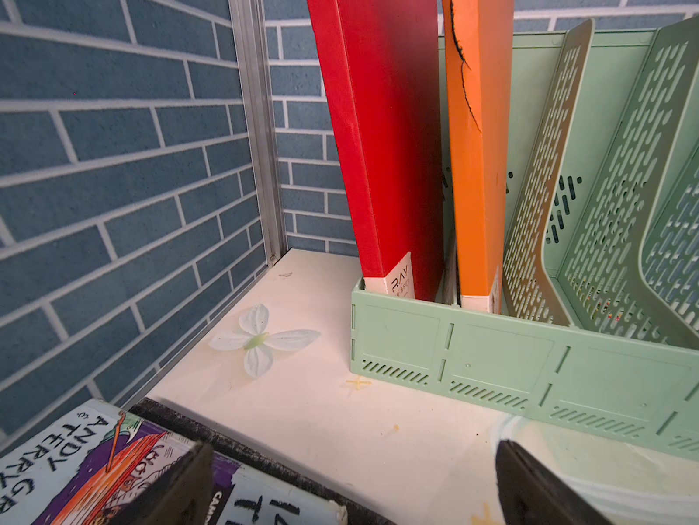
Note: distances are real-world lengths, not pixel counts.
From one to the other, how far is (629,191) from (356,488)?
374mm

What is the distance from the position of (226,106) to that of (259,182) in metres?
0.112

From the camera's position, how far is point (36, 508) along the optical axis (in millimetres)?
148

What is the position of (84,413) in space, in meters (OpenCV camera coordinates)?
(-0.182, 0.097, 0.199)

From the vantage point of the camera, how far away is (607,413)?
212 mm

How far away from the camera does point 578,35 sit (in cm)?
29.1

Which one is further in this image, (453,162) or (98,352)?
(98,352)

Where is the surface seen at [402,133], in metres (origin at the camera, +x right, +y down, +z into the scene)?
(0.045, -0.101, 0.256)

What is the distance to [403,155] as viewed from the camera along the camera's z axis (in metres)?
0.259

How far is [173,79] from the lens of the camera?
333 millimetres

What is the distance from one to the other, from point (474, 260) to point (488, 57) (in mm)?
121

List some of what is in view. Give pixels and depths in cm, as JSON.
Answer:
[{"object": "green file rack", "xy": [535, 377], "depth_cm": 22.0}, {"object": "book", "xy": [59, 473], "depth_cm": 16.4}]

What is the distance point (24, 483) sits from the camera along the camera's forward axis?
158mm

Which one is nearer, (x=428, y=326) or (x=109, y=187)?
(x=428, y=326)

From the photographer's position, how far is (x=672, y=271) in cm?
35.2

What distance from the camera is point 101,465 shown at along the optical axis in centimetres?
16.9

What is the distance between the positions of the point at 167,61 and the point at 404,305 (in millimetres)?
339

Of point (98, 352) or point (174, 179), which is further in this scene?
point (174, 179)
